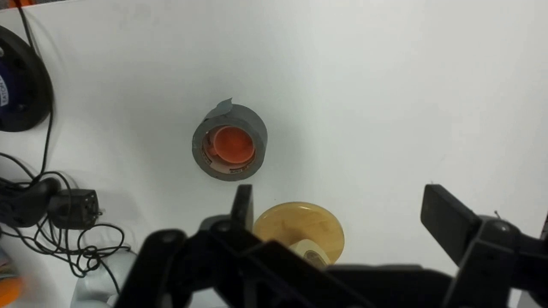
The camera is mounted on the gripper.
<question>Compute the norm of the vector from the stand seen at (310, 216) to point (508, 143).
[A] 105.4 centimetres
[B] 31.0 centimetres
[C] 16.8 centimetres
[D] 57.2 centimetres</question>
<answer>[B]</answer>
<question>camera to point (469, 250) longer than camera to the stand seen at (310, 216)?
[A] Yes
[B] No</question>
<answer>[B]</answer>
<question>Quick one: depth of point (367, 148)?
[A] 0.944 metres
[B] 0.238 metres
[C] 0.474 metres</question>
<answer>[C]</answer>
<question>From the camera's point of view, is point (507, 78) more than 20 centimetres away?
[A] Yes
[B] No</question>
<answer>[A]</answer>
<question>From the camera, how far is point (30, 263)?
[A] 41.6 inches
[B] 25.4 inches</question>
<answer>[B]</answer>
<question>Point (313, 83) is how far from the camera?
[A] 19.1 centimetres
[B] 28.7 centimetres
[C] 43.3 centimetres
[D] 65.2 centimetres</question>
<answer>[C]</answer>
